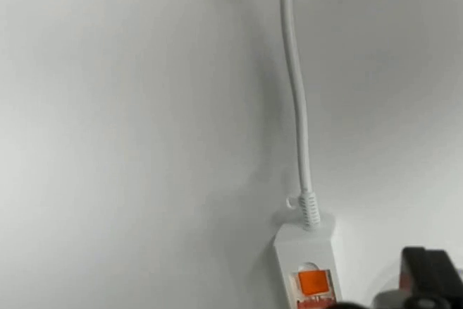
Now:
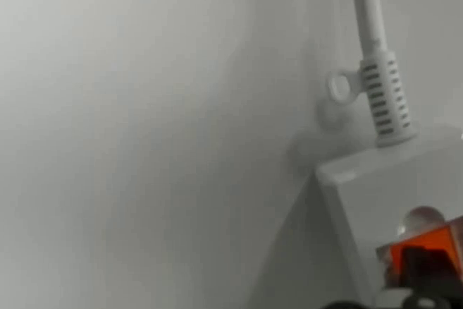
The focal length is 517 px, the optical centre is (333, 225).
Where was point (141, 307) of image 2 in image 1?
[182, 255]
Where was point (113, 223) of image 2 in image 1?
[174, 219]
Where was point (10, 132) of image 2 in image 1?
[137, 177]
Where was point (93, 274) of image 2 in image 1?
[164, 238]
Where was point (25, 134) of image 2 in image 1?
[142, 179]
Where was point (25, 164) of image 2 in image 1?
[141, 190]
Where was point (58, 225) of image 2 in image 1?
[152, 216]
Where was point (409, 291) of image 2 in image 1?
on the gripper
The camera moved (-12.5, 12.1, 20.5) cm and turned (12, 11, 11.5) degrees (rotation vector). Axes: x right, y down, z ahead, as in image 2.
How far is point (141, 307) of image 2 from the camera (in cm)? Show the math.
Match in image 1: (182, 255)
Lens distortion: small
Without the rotation = (182, 255) rotated by (-12, -11, -11.5) degrees = (79, 418)
Disparity in y = 418 - 307 = 111 px
Pixels from centre = 418 - 225 = 193 px
Depth = (focal length * move down - pixels from centre * move ahead) / disparity = (517 * 12.1 - 193 * 20.5) / 111 = (6255.7 - 3956.5) / 111 = 2299.2 / 111 = 20.7 cm
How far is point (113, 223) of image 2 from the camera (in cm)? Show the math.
Match in image 1: (174, 219)
Lens distortion: small
Without the rotation = (174, 219) rotated by (-12, -11, -11.5) degrees = (65, 379)
Disparity in y = 379 - 223 = 156 px
Pixels from centre = 379 - 225 = 154 px
Depth = (focal length * move down - pixels from centre * move ahead) / disparity = (517 * 12.1 - 154 * 20.5) / 156 = (6255.7 - 3157) / 156 = 3098.7 / 156 = 19.9 cm
